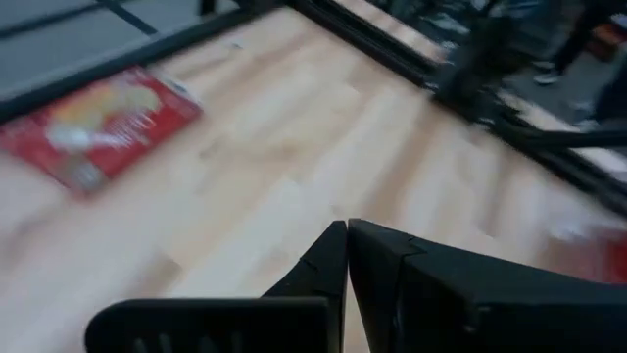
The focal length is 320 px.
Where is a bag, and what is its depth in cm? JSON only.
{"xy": [98, 124], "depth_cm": 33.5}
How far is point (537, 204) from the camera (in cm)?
49.9
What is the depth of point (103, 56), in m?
0.400
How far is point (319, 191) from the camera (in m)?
0.392
